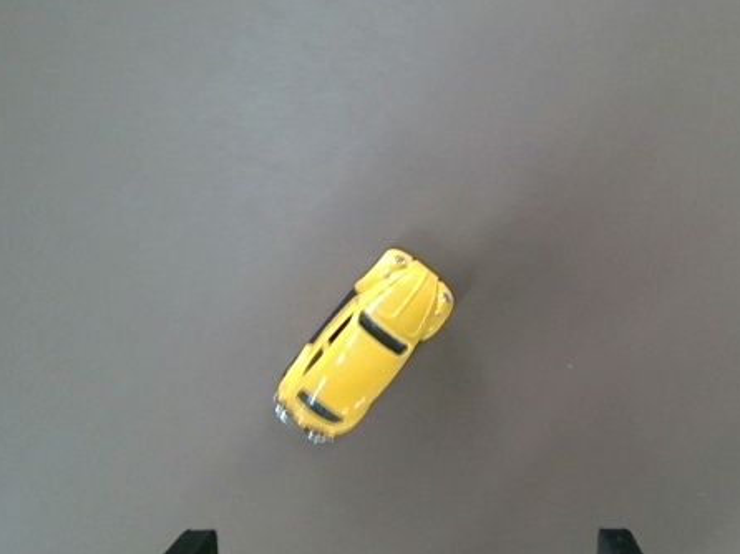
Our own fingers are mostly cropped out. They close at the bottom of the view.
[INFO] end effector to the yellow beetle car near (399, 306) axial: 166 mm
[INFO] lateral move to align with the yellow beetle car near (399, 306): 16 mm left
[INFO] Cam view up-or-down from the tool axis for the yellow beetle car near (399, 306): Up
